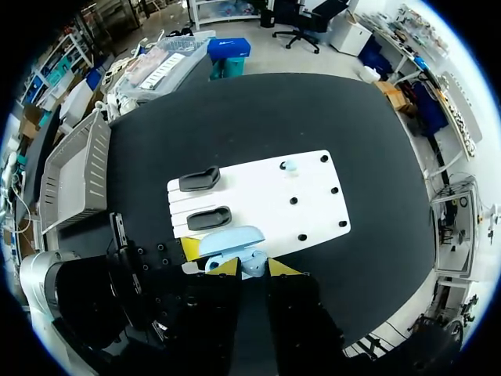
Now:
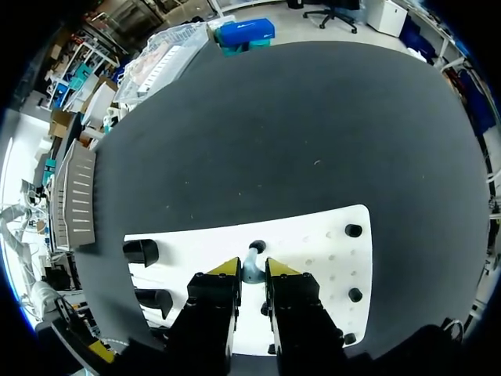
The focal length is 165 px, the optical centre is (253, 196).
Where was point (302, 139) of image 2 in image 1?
[294, 122]
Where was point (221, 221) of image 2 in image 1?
[259, 157]
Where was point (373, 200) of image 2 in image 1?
[330, 148]
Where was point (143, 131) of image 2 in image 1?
[184, 110]
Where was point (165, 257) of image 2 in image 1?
[220, 183]
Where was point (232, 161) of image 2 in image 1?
[261, 129]
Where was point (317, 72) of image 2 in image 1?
[299, 91]
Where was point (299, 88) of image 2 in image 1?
[290, 99]
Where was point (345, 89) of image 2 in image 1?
[313, 101]
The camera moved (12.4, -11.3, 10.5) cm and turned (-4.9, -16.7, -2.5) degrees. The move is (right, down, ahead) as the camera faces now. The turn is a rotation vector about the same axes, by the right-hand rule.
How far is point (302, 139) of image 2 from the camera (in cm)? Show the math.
Match in image 1: (294, 122)
Lens distortion: too large to triangulate
Estimated depth: about 14.5 cm
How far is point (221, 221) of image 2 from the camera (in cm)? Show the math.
Match in image 1: (259, 157)
Lens distortion: small
Corrected for the turn = (259, 157) rotated by (4.9, 16.7, 2.5) degrees = (312, 140)
Disparity in x = 312 - 221 = 91 px
Pixels from centre = 312 - 253 = 59 px
Depth = (focal length * move right - pixels from centre * move ahead) / disparity = (165 * 12.4 - 59 * 10.5) / 91 = (2046 - 619.5) / 91 = 1426.5 / 91 = 15.7 cm
